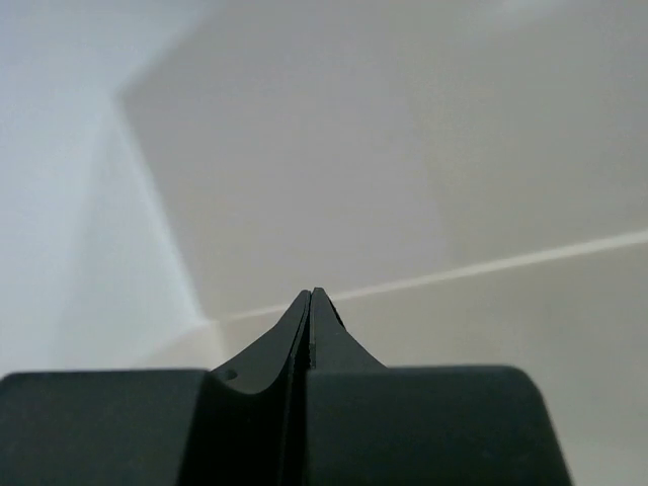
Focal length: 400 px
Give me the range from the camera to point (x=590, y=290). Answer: roughly 49.9 centimeters
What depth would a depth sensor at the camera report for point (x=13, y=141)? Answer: roughly 65.4 centimeters
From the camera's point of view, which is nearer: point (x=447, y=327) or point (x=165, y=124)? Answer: point (x=447, y=327)
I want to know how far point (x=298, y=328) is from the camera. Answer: roughly 10.8 centimeters
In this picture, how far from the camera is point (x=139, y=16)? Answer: roughly 71.5 centimeters
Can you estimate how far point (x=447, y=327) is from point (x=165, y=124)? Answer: roughly 63.4 centimeters
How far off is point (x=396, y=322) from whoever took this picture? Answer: roughly 64.2 centimeters
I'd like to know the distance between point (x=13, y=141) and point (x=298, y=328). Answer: roughly 77.4 centimeters
